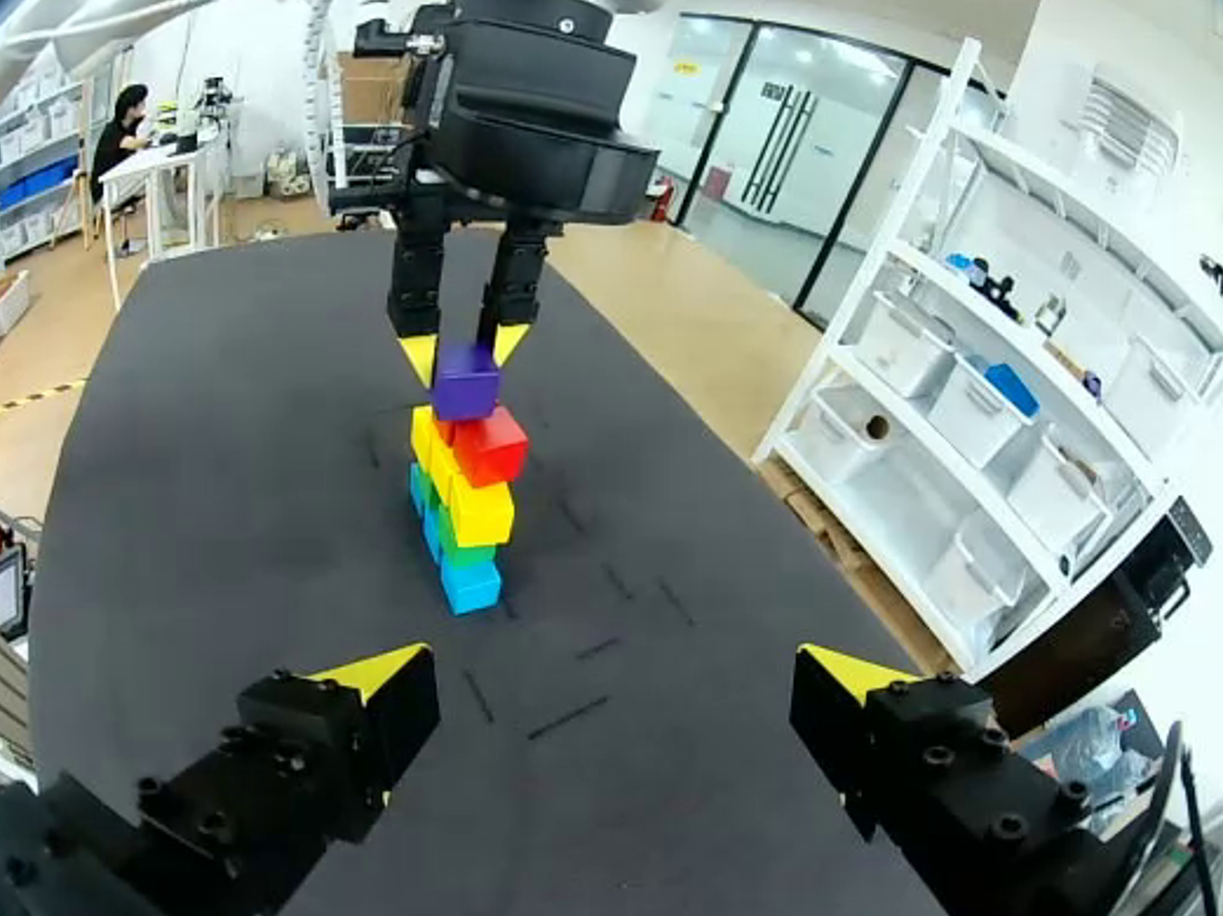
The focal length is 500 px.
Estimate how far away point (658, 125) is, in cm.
358.9
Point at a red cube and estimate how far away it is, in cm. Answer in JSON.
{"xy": [489, 447], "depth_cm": 25.0}
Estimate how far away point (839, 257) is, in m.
2.936
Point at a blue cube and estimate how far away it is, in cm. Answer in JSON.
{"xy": [473, 588], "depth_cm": 29.0}
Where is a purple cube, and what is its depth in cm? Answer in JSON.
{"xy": [468, 379], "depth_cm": 23.1}
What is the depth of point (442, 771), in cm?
22.5
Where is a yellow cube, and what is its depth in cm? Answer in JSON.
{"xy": [480, 508], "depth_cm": 26.3}
